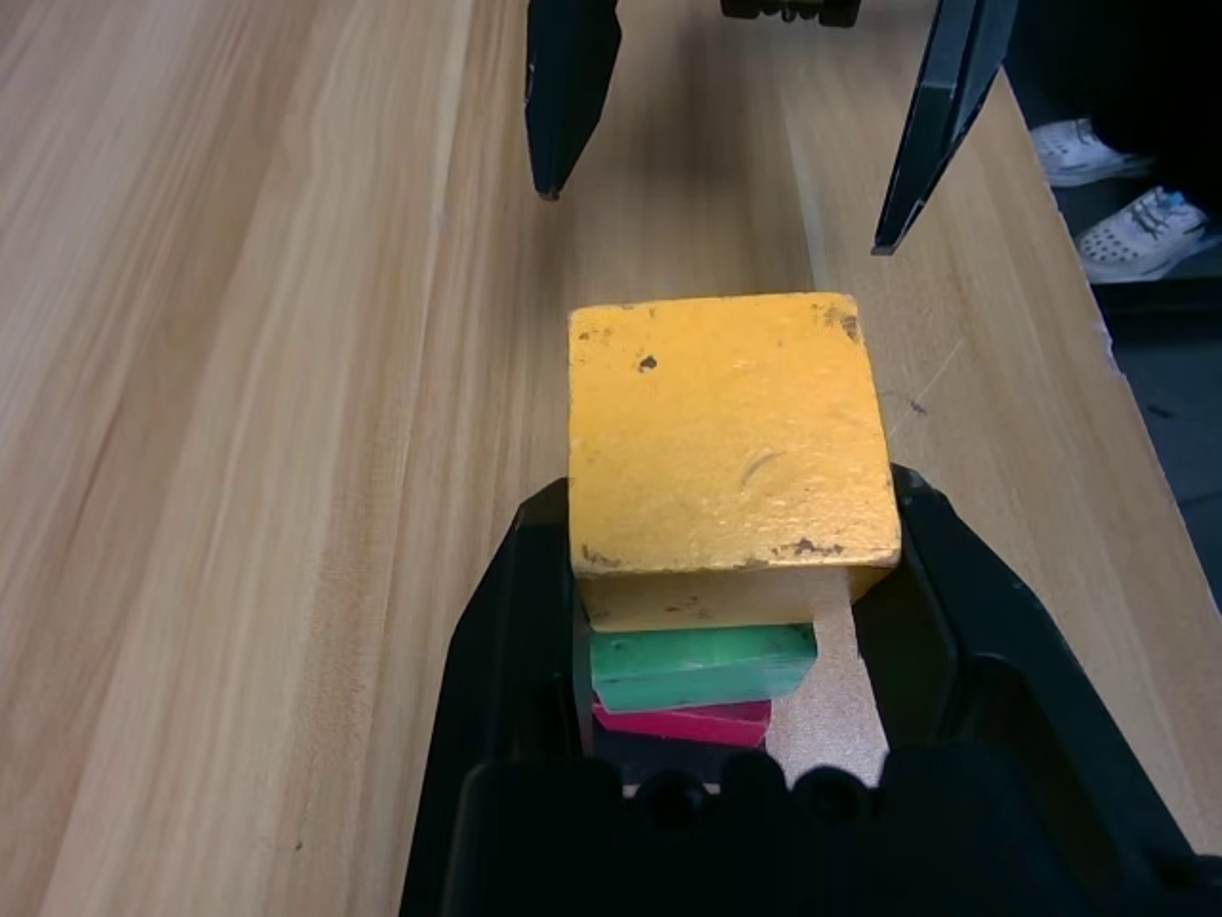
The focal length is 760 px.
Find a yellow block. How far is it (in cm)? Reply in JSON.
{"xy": [732, 501], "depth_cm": 9.2}
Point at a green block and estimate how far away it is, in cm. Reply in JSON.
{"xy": [652, 669], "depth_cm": 12.4}
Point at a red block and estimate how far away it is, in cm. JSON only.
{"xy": [728, 725], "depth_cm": 17.2}
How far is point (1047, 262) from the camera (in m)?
0.262
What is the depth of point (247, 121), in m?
0.320
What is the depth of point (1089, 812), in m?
0.064
